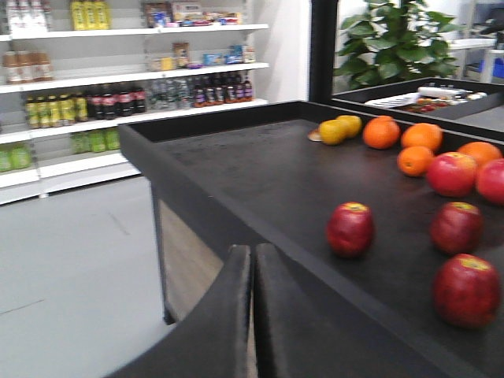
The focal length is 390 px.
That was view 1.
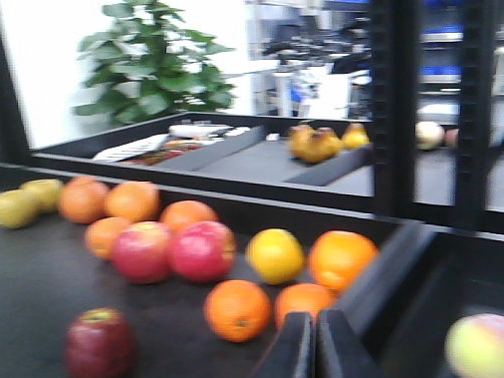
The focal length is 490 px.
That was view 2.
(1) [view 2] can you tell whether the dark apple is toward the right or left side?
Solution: Left
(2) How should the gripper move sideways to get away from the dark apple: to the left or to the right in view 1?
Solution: Left
